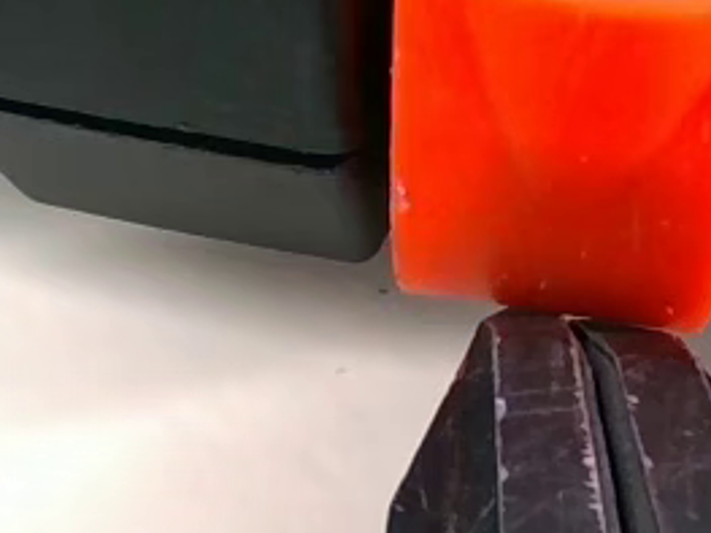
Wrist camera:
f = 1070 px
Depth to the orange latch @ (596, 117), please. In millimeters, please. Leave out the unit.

67

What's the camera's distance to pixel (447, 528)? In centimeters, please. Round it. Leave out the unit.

7

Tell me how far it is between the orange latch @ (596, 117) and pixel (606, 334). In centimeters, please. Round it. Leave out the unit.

2

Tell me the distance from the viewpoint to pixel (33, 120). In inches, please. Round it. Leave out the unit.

3

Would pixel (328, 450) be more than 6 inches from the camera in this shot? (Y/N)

N

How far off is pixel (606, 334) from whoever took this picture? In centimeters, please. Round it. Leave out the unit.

8

